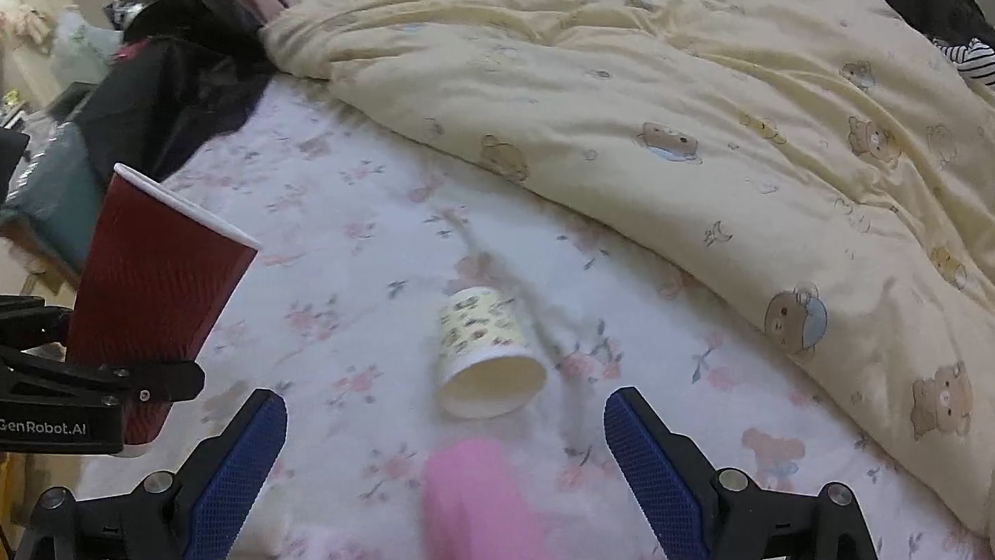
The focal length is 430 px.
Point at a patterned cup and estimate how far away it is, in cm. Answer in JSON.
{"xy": [486, 352], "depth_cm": 24.9}
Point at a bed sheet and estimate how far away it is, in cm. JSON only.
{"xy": [351, 202], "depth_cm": 45.7}
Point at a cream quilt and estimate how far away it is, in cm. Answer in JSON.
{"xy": [703, 91], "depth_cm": 33.8}
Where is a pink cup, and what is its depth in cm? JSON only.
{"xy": [486, 521], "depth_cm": 19.8}
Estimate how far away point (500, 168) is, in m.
0.394
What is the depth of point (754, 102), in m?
0.320
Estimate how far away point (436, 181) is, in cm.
44.8
